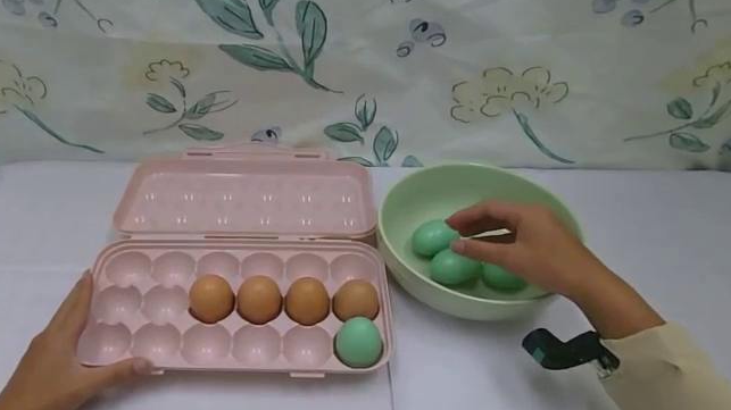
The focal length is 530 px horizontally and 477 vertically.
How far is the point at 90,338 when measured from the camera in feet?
1.594

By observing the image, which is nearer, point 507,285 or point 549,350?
point 549,350

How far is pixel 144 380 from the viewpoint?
465 mm

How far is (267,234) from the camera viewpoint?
578 millimetres

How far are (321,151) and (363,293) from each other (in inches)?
10.23

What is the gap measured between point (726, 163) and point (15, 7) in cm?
91.8

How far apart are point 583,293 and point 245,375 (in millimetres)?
298

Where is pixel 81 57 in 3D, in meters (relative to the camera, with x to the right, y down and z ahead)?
(-0.319, -0.186, 0.562)

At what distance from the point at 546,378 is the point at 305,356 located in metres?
0.229

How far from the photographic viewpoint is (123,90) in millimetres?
600

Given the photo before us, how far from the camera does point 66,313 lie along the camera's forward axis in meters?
0.462

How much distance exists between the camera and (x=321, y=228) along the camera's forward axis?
608mm

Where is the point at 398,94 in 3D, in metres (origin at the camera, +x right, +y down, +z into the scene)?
(0.038, -0.152, 0.671)

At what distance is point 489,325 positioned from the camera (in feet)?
1.884

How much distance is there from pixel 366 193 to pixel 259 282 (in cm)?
21.1

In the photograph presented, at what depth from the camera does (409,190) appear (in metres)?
0.611

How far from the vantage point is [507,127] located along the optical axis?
0.715 meters

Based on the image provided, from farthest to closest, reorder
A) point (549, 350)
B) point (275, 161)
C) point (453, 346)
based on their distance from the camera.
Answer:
1. point (275, 161)
2. point (453, 346)
3. point (549, 350)

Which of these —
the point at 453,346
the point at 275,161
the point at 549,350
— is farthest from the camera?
the point at 275,161

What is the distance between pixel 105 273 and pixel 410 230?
13.18 inches

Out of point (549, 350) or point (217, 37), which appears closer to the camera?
point (549, 350)

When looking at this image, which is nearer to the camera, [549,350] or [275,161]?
[549,350]

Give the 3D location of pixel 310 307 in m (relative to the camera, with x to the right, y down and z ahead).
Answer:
(-0.055, 0.112, 0.521)
